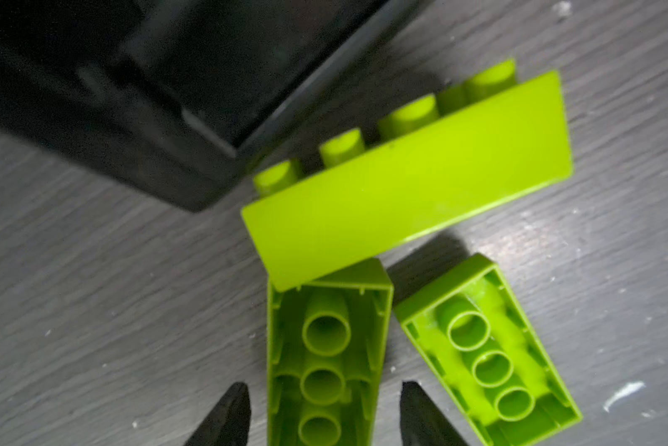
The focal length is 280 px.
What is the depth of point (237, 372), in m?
0.11
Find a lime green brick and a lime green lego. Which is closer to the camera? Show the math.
Lime green brick: at (475, 147), depth ≈ 5.3 cm
Lime green lego: at (464, 321), depth ≈ 9.1 cm
Comparison: 5.3 < 9.1
Closer: lime green brick
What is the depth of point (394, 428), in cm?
11.2
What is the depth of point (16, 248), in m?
0.09
